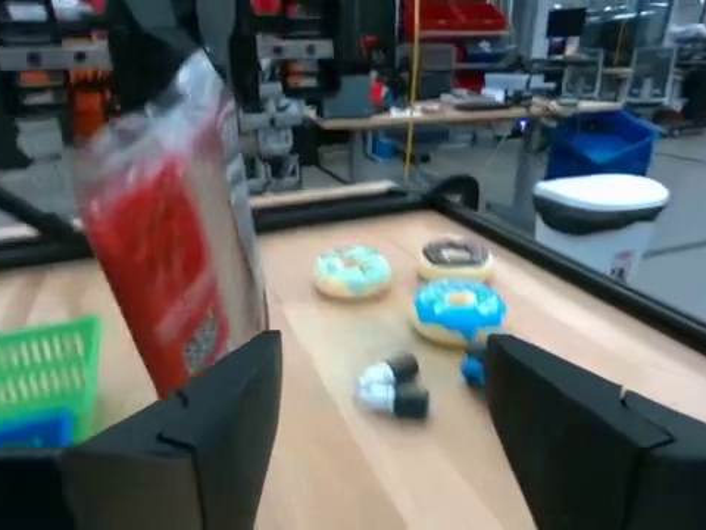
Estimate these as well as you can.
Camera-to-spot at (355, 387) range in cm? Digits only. 36.2
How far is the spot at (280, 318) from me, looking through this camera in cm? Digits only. 45.5
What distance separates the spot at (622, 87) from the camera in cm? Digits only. 560.6
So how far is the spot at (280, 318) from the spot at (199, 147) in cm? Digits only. 30.8
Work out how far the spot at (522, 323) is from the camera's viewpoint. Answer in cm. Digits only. 44.6
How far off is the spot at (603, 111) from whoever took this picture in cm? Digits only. 276.4
